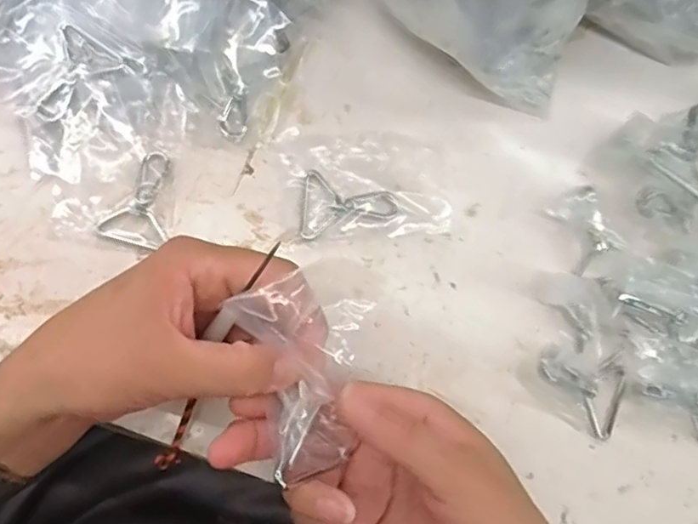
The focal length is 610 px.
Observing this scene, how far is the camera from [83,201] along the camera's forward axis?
0.378 m

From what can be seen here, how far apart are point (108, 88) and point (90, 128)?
1.11 inches

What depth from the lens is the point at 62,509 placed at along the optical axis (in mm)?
407

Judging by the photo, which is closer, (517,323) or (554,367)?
(554,367)

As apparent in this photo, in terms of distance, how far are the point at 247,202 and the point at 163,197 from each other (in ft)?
0.179

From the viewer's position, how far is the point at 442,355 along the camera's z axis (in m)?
0.385

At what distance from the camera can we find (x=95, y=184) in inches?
15.03

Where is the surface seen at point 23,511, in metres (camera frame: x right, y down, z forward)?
(-0.223, 0.171, 0.403)

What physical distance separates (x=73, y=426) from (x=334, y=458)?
5.15 inches

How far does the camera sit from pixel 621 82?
0.439 metres

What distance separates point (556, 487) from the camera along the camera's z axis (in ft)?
1.212

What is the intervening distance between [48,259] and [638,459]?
38.4 centimetres

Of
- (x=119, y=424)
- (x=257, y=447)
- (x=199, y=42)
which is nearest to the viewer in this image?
(x=257, y=447)

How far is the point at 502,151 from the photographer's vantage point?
0.426 m

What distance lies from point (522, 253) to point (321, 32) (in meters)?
0.205

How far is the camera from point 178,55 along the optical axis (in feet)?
1.256

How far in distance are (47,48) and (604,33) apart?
0.385m

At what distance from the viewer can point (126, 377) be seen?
258 millimetres

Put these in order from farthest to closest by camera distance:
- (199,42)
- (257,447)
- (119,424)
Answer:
(199,42)
(119,424)
(257,447)

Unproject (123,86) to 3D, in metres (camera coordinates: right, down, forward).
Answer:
(-0.145, -0.113, 0.382)

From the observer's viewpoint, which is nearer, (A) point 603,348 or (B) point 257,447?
(B) point 257,447

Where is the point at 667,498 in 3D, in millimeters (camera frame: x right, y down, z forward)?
(188, 140, 372)

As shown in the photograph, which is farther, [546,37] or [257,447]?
[546,37]
